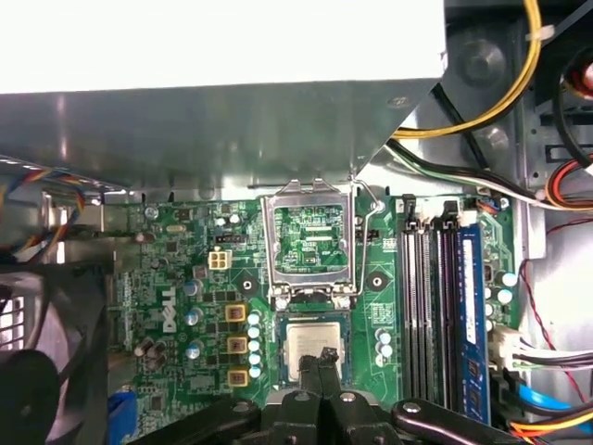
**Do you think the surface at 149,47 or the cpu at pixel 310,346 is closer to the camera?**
surface at 149,47

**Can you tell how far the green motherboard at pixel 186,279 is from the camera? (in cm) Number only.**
21.4

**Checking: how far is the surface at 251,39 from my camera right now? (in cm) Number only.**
7.4

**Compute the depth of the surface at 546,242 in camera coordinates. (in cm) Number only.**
22.4

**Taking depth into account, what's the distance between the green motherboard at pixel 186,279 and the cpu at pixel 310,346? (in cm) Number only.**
8.1

